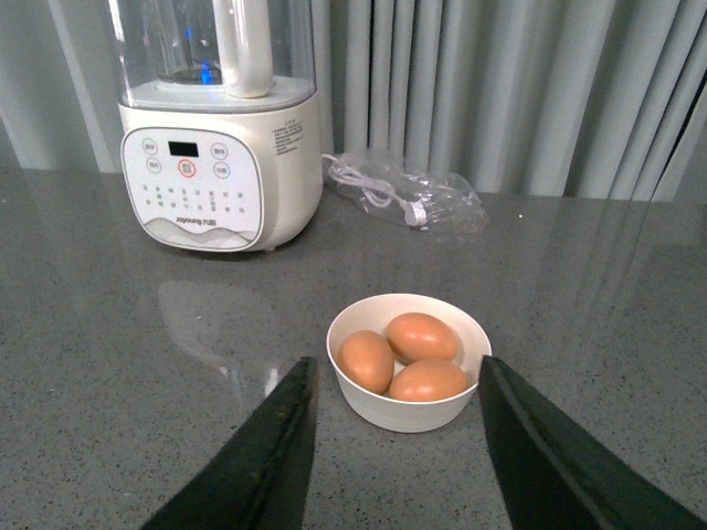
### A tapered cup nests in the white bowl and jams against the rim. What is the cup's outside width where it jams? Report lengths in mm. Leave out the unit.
109

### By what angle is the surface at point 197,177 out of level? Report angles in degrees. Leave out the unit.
89

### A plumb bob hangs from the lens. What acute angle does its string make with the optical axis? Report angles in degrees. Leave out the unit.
60

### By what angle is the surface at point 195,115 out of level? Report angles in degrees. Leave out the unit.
58

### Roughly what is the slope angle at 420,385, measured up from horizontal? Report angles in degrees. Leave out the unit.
19

